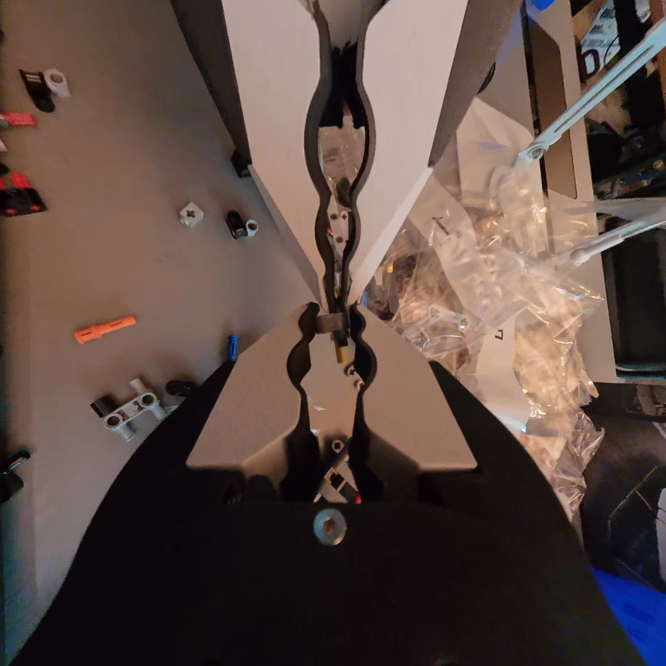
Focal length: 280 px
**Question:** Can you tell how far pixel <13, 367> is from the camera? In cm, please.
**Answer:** 12.4 centimetres

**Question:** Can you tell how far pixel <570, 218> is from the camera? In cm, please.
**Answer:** 36.9 centimetres

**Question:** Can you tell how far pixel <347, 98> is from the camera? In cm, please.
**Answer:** 10.5 centimetres

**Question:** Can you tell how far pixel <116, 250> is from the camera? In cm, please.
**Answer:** 14.5 centimetres

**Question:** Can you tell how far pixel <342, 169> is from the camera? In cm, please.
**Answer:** 21.6 centimetres

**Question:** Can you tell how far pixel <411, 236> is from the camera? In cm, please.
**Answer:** 22.8 centimetres

